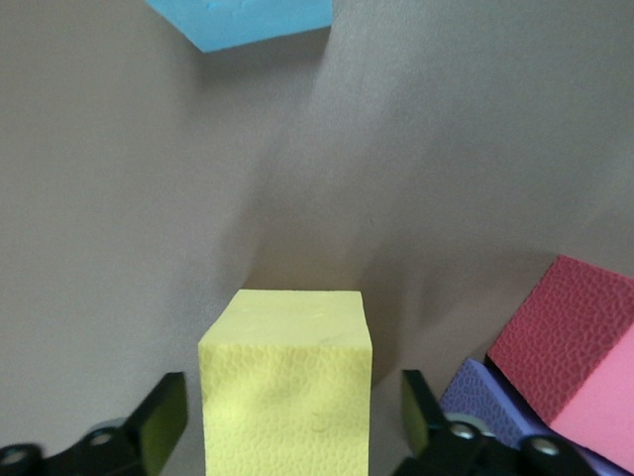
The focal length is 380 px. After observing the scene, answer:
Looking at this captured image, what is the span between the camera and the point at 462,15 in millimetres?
165

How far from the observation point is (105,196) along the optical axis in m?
0.19

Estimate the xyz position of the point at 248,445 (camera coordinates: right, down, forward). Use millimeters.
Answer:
(-25, 73, 135)

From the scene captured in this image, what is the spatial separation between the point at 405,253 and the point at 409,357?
5.4 centimetres

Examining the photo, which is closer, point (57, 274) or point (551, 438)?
point (551, 438)

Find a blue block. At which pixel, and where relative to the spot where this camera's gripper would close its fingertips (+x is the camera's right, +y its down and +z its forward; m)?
(249, 20), offset (-0.016, -0.144, -0.017)

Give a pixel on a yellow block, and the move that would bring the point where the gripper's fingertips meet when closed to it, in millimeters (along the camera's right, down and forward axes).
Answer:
(288, 398), offset (0, -5, -32)

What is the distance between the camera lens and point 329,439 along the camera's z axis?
0.437ft

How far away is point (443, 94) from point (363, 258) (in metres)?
0.08

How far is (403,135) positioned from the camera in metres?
0.17

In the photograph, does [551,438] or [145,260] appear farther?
[145,260]

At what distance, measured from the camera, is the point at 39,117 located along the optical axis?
0.596ft

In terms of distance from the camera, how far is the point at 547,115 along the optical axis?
0.17m

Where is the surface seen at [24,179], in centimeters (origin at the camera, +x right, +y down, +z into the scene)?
(-14.6, -2.9, 18.7)

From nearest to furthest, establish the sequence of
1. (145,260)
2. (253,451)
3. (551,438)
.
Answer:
(551,438)
(253,451)
(145,260)

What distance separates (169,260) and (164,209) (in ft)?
0.08

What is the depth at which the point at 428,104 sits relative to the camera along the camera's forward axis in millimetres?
172

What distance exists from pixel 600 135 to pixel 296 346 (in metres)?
0.16

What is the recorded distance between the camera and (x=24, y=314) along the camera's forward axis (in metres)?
0.20
